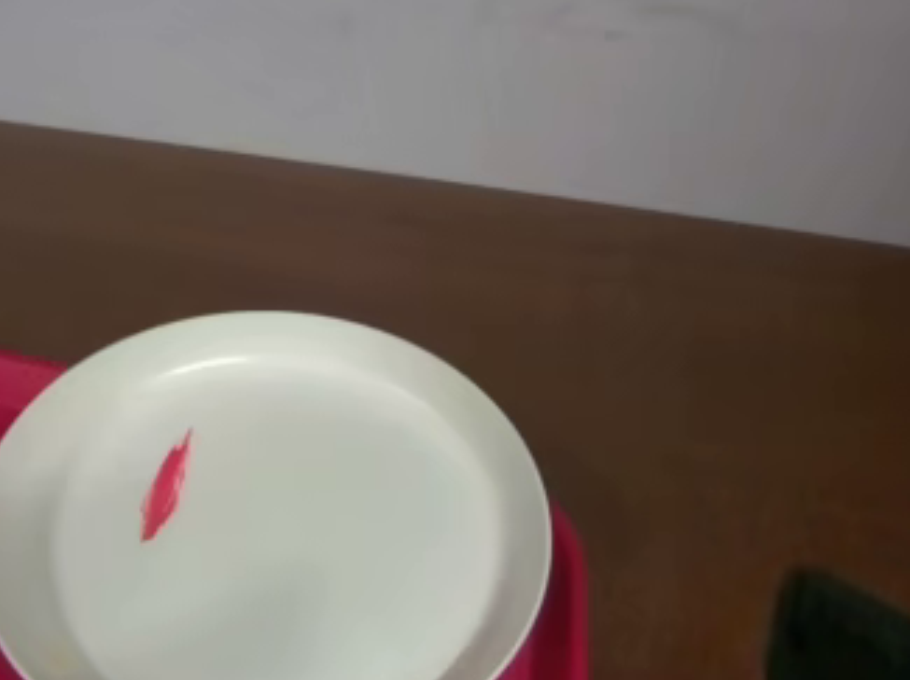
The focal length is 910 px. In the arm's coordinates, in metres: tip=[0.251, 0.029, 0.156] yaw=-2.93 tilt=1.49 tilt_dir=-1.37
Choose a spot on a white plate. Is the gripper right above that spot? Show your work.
White plate: pixel (267, 544)
Spot straight below the gripper: below the picture
Gap right in the picture ≈ -0.009 m
Gap up in the picture ≈ 0.159 m
Picture right, in the arm's axes = (cos(yaw), sin(yaw)) = (cos(-2.93), sin(-2.93)) = (-0.978, -0.210)
Picture up, in the arm's axes = (-sin(yaw), cos(yaw)) = (0.210, -0.978)
Move = gap right × picture right + gap up × picture up = -0.009 × (-0.978, -0.210) + 0.159 × (0.210, -0.978) = (0.042, -0.154) m
New position = tip + move = (0.251, 0.029) + (0.042, -0.154) = (0.293, -0.125) m
Distance to move = √(0.042² + (-0.154)²) = 0.160 m
Lined up (within 0.02 m)? 0.160 ≥ 0.02, so no
